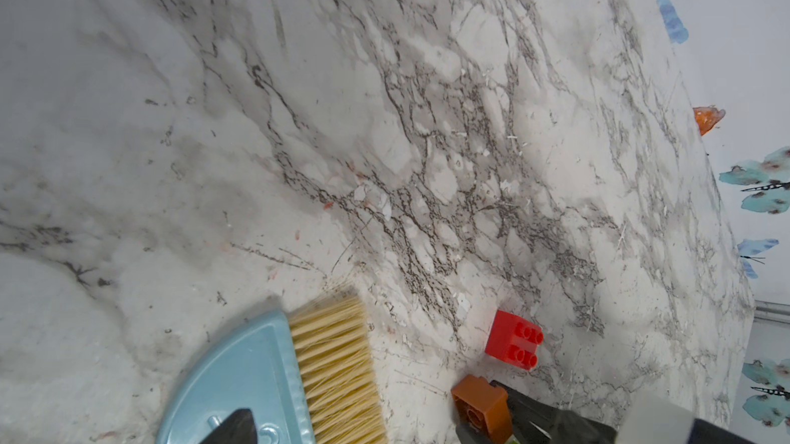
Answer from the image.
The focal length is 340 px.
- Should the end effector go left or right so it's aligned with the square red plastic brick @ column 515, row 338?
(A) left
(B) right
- B
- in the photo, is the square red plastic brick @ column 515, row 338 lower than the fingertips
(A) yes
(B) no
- B
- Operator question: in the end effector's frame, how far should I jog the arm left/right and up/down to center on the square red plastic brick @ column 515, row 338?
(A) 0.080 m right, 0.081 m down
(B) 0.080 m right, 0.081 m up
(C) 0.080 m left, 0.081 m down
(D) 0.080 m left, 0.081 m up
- A
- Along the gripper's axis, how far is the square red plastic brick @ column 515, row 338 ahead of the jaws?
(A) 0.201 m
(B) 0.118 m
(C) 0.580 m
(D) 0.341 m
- B
